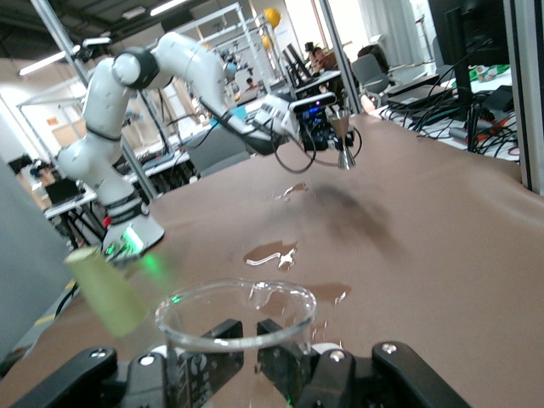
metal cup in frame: Y
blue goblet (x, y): Can't see any blue goblet
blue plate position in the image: No blue plate in view
